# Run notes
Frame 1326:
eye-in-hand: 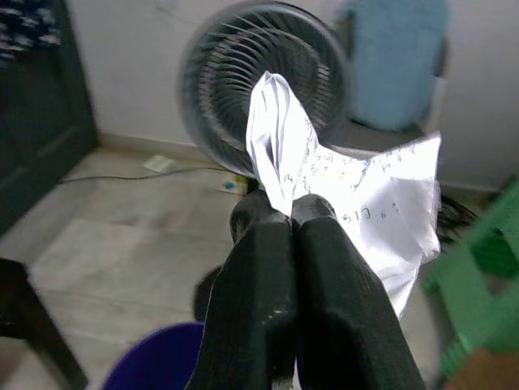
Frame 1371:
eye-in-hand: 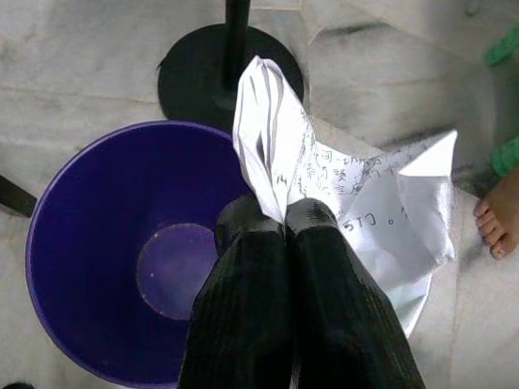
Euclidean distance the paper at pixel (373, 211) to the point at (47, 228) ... 34.2 centimetres
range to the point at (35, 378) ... 58.3 centimetres
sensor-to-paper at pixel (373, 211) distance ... 12.2 centimetres
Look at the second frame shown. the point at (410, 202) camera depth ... 12.0 centimetres
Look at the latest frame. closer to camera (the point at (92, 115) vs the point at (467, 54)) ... The point at (92, 115)
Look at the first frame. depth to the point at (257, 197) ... 8.8 centimetres
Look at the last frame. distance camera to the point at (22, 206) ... 61.2 centimetres
